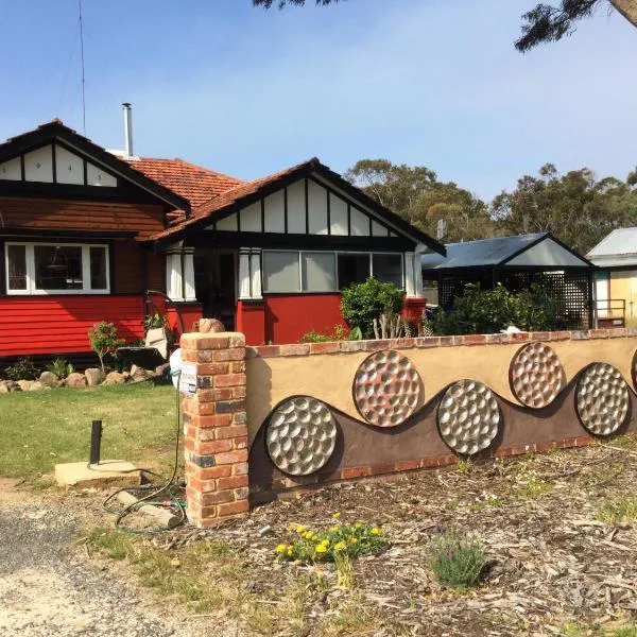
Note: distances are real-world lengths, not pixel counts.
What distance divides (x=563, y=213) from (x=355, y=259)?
1424 inches

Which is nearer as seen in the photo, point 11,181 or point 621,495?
point 621,495

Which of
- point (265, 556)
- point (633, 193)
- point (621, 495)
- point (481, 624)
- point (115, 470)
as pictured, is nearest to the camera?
point (481, 624)

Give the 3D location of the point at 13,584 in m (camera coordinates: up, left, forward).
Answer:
(-1.48, 1.69, 4.04)

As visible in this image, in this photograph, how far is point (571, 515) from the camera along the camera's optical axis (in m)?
4.70

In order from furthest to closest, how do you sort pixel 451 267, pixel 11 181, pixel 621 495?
pixel 451 267, pixel 11 181, pixel 621 495

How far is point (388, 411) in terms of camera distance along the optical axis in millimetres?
5594

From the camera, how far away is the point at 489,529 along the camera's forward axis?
4492 millimetres

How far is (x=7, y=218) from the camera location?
526 inches

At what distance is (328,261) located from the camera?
16672mm

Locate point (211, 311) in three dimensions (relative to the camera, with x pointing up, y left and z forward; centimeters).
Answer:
(16, 254, 1733)

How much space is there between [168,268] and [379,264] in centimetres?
507

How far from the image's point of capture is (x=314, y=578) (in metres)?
3.87

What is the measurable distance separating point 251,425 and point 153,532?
0.94m

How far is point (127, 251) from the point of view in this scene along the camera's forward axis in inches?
594

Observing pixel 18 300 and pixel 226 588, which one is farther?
pixel 18 300

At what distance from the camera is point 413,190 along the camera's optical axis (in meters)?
55.3

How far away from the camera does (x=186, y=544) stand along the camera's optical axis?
4512 millimetres

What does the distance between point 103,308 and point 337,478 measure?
10347 mm

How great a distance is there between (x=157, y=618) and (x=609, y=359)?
196 inches

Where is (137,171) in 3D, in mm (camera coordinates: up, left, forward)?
(2915, 3589, 14422)

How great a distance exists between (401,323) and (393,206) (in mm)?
39540

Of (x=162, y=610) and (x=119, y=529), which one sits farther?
(x=119, y=529)
